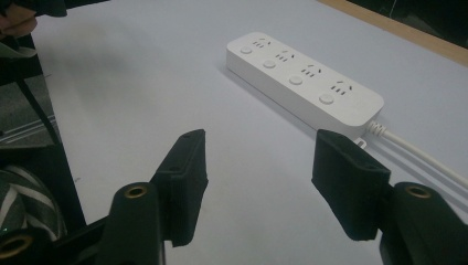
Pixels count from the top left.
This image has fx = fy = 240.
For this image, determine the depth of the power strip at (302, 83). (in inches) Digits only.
10.6
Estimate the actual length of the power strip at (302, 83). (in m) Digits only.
0.193
